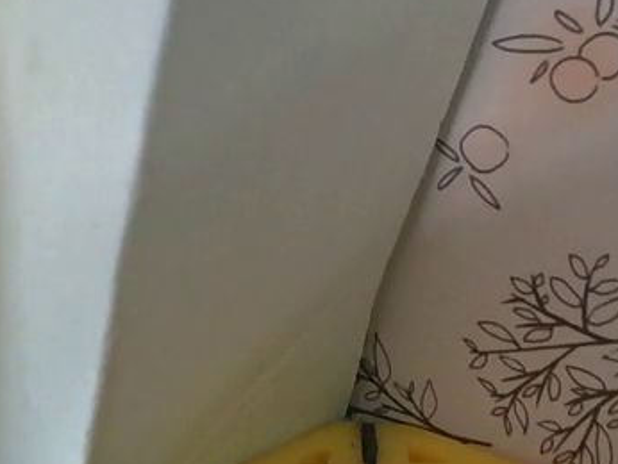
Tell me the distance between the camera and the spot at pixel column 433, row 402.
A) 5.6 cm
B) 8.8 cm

B

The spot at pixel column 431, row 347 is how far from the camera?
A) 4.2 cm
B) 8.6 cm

B

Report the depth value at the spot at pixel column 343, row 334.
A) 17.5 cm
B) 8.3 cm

B

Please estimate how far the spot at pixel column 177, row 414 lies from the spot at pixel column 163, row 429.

0.2 cm

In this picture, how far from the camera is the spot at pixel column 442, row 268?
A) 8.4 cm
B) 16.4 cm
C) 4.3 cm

A

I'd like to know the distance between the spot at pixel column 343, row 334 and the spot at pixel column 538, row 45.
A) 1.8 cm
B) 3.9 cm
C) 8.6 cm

B

